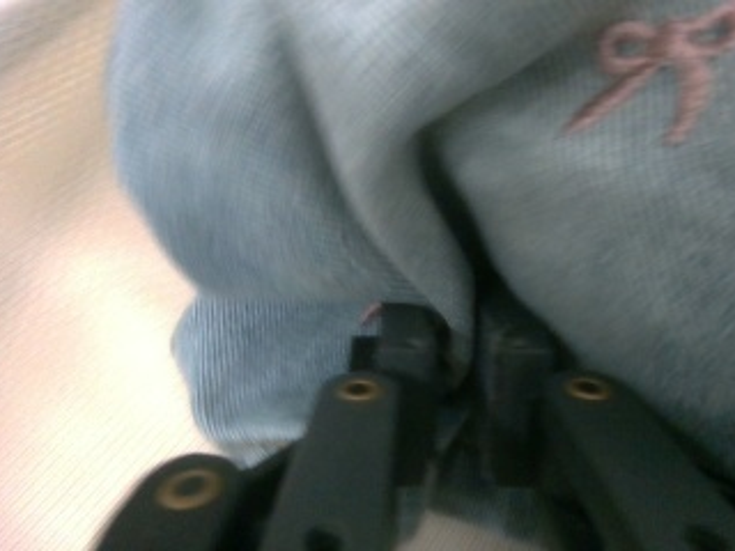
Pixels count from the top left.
From where the picture was taken, the spot at (616, 398) is about 0.063 m away.
In this image, the depth of the spot at (674, 324) is roughly 0.062 m.
From where the picture was taken, the spot at (726, 336) is about 0.059 m away.
